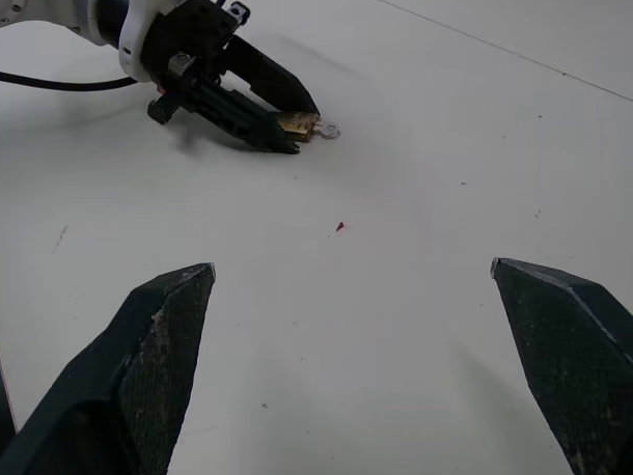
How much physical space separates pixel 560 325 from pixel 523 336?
0.049 feet

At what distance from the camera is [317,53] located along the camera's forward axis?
0.335m

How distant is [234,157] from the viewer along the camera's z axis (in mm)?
257

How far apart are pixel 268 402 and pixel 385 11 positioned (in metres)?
0.370

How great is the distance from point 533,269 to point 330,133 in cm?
19.5

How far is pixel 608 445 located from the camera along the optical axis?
62 mm

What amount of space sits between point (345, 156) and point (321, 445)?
16.9cm

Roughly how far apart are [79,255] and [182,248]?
57 mm

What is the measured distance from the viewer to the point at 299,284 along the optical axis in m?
0.195

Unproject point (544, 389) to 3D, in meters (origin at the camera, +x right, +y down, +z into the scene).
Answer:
(0.045, 0.030, 0.080)

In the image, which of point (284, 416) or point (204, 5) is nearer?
point (284, 416)

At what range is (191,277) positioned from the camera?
8.7 cm

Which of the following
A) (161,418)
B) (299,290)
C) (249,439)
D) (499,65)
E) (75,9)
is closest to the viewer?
(161,418)

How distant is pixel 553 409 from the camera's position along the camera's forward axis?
76 millimetres

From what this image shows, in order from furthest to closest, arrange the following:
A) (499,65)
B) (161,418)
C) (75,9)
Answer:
(499,65), (75,9), (161,418)

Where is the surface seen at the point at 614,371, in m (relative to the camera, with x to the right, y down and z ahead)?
(0.045, 0.020, 0.061)

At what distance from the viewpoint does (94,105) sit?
29.7 cm

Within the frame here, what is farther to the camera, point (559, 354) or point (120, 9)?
point (120, 9)

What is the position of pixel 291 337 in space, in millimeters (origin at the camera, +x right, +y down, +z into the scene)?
(-11, 43, 175)

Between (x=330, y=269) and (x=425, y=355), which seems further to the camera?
(x=330, y=269)

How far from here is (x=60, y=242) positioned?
22.3cm

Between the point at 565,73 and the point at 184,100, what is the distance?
27.5 centimetres

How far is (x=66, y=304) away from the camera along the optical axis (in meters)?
0.199
